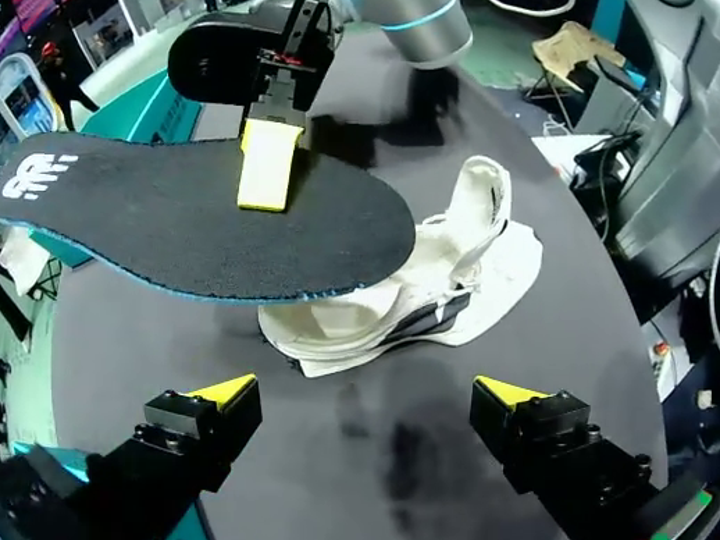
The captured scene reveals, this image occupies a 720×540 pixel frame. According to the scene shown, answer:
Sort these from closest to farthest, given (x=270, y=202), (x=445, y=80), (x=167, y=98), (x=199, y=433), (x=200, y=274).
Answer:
1. (x=199, y=433)
2. (x=200, y=274)
3. (x=270, y=202)
4. (x=167, y=98)
5. (x=445, y=80)

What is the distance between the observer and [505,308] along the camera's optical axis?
0.27m

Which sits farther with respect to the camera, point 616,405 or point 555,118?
point 555,118

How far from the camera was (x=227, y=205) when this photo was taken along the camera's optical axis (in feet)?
0.37

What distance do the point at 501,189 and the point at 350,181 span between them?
92mm

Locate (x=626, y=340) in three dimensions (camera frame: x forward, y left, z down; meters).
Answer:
(0.258, -0.345, 0.091)

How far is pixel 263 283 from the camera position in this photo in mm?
106

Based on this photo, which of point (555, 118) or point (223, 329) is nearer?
point (223, 329)

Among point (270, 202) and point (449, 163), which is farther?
point (449, 163)

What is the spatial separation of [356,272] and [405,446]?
215mm

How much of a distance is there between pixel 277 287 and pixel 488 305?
214 mm

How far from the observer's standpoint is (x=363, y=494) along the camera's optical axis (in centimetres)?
22.9

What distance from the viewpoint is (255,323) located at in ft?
1.04

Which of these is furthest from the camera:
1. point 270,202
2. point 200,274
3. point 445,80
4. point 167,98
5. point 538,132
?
point 538,132

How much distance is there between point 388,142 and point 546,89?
227.1 cm

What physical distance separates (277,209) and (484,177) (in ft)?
0.45

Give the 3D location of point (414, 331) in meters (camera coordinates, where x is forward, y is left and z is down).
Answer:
(0.238, -0.045, 0.051)

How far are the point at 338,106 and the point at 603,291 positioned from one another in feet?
1.72

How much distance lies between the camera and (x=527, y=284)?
0.865 ft

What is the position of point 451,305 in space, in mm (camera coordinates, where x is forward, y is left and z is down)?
(242, -78, 30)

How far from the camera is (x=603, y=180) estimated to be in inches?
23.90

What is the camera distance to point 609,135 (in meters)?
0.73

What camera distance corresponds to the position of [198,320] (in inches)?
12.71
